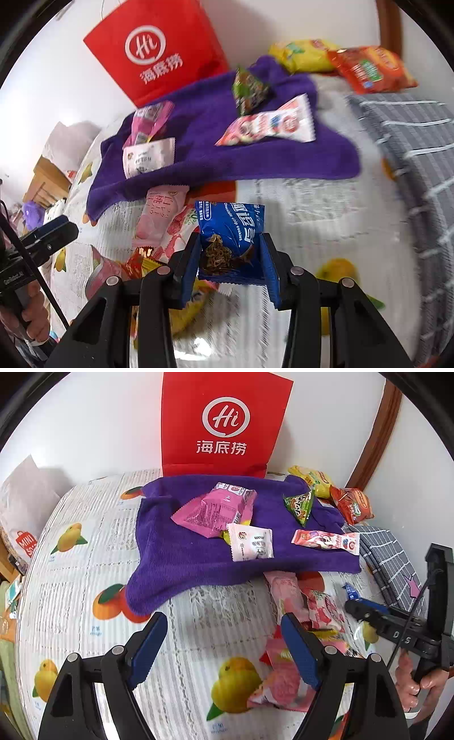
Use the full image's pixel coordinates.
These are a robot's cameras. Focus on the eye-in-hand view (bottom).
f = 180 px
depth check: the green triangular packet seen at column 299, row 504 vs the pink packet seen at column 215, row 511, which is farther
green triangular packet

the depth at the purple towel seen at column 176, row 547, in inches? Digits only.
8.2

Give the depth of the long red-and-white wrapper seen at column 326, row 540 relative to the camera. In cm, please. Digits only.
24.9

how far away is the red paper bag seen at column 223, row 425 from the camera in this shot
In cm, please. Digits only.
23.1

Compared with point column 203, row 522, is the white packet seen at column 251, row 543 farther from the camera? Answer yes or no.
No

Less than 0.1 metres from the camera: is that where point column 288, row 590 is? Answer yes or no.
No

